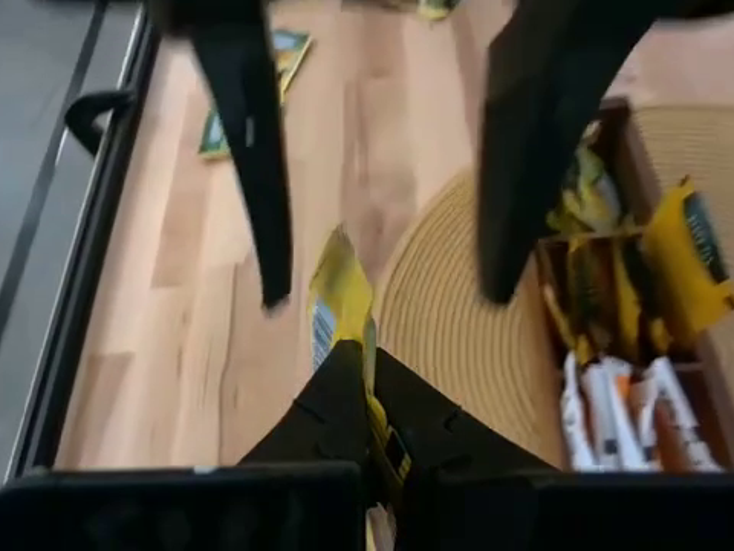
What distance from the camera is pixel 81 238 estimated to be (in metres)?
0.41

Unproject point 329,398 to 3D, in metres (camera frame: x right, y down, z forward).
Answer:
(-0.006, 0.019, 0.078)

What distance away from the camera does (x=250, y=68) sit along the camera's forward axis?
0.09m

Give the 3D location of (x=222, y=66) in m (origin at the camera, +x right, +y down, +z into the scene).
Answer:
(-0.028, -0.040, 0.094)

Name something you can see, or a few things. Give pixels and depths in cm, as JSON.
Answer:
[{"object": "tea sachet", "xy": [341, 300], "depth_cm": 12.0}]

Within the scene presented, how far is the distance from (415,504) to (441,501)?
0.44 inches

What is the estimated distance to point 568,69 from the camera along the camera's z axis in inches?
3.93

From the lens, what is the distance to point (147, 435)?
0.34m

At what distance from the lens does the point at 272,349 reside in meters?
0.34

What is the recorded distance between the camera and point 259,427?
1.057ft

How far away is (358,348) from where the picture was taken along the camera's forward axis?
0.10 meters

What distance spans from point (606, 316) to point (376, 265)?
0.16m

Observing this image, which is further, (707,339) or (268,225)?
(707,339)

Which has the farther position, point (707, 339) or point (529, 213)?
point (707, 339)

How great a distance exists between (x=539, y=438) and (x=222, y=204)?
29.5 centimetres

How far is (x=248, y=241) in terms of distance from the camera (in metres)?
0.39

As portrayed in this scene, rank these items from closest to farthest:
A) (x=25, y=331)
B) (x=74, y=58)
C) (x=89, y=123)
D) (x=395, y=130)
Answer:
(x=395, y=130)
(x=89, y=123)
(x=25, y=331)
(x=74, y=58)

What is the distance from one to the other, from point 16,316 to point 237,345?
1.60 metres
